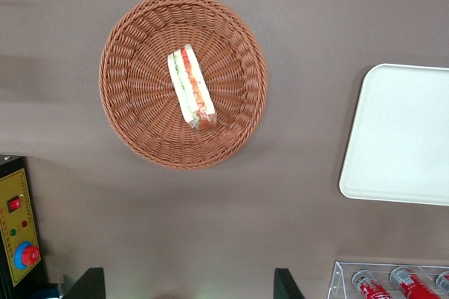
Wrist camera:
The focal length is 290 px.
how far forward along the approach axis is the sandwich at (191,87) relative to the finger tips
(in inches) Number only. 12.8
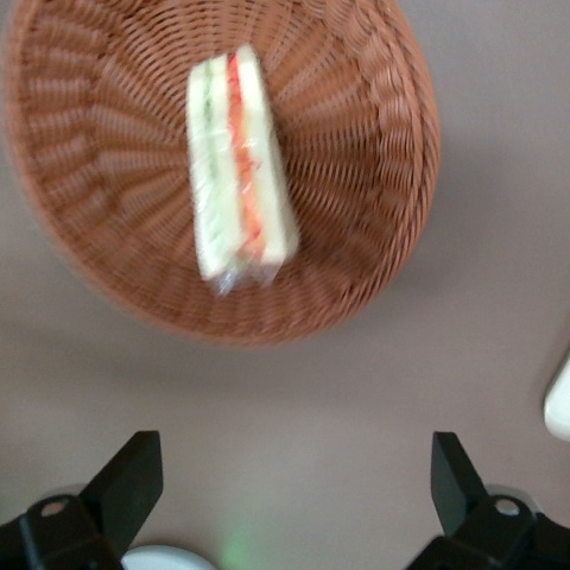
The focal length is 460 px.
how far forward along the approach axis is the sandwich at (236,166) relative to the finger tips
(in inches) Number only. 5.1
